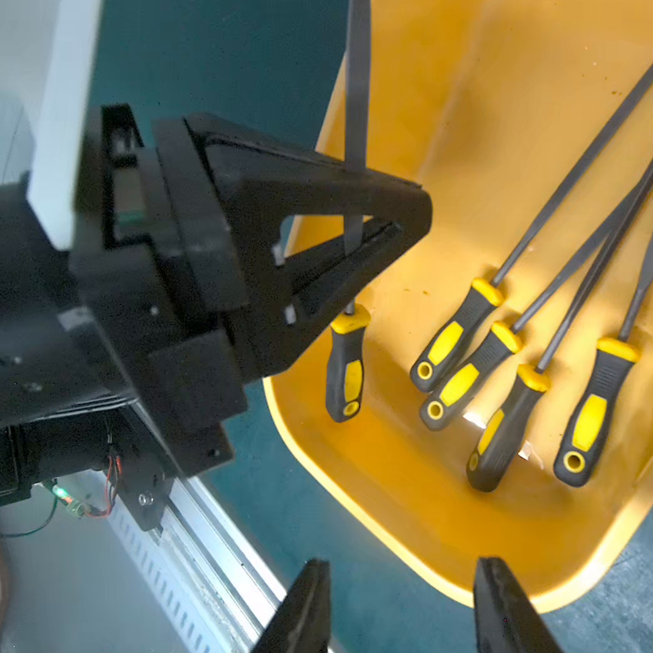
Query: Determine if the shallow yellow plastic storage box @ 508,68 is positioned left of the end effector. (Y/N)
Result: N
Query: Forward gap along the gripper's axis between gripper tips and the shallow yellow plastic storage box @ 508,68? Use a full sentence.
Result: In the gripper's forward direction, the gap from the tips to the shallow yellow plastic storage box @ 508,68 measures 17.6 cm.
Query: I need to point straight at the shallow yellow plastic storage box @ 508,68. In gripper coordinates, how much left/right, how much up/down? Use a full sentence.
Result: To center the shallow yellow plastic storage box @ 508,68 on the tool axis, the gripper moves 5.9 cm right and 11.2 cm up.
